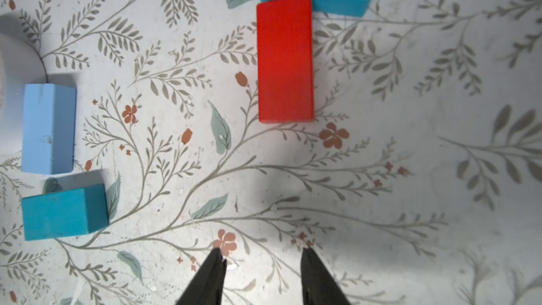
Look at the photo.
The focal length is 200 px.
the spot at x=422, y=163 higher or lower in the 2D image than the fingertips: Higher
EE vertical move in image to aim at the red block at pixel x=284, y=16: Up
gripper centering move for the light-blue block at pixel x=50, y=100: 15 cm left, 5 cm up
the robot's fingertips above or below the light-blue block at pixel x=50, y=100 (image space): Below
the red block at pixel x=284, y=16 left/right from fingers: 1 cm right
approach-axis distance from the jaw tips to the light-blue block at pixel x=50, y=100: 8 cm
